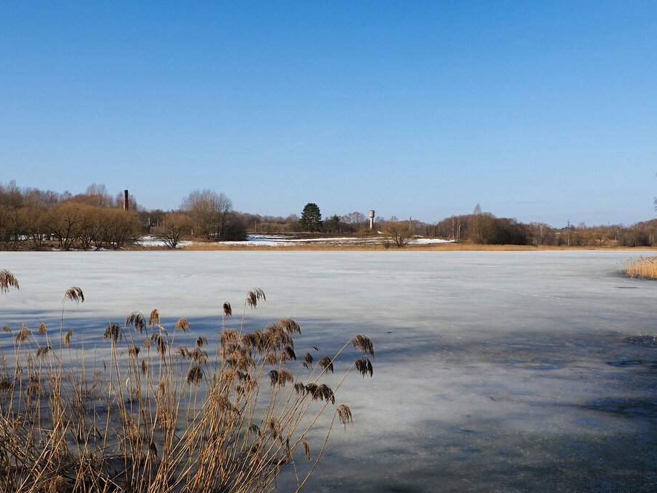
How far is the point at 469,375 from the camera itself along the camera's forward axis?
16.7ft

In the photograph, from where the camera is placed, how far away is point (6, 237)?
40.1 m

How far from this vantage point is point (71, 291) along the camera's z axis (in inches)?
131

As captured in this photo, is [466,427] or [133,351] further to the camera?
[466,427]

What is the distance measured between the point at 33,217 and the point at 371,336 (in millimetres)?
42241

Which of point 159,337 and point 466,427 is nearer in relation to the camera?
point 159,337

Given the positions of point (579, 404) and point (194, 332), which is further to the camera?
point (194, 332)

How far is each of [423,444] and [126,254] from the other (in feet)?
104

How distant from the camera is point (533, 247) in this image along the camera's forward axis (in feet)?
157

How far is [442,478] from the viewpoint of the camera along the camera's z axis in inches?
115

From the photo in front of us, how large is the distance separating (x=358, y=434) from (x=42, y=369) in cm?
293

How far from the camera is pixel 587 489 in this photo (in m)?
2.77

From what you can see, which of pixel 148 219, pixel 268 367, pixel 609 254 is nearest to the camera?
pixel 268 367

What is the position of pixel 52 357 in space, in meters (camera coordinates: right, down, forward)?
(-2.46, 0.99, 5.30)

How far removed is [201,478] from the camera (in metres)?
2.37

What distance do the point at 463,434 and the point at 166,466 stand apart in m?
1.91

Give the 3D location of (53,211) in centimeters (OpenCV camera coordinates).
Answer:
(-2066, -264, 4485)

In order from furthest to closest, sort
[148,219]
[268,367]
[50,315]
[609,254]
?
[148,219]
[609,254]
[50,315]
[268,367]

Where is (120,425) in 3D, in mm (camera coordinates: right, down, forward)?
(-1233, 1060, 3516)

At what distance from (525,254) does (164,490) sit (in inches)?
1345

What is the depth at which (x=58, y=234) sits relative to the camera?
43949mm

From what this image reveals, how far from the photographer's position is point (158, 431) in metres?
3.57

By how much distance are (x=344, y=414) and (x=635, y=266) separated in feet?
59.1
